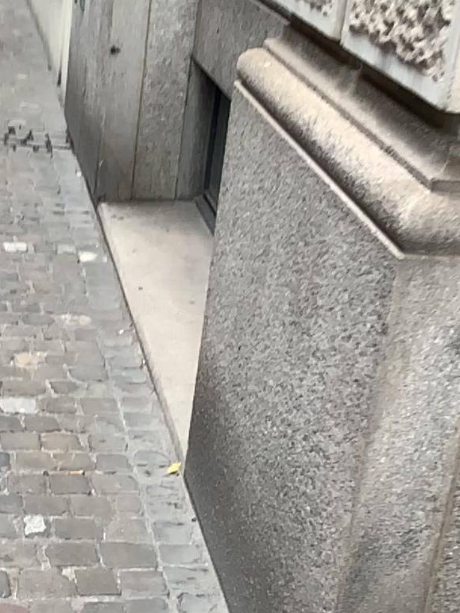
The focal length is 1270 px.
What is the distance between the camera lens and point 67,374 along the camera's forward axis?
337cm

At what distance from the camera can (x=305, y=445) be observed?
1.94 m

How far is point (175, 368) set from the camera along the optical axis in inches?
138

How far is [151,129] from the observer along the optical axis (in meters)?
4.78

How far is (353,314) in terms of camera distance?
1.86m

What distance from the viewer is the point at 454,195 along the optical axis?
1642 mm

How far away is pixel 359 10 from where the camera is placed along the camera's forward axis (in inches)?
80.0

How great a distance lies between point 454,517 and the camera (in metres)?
1.82
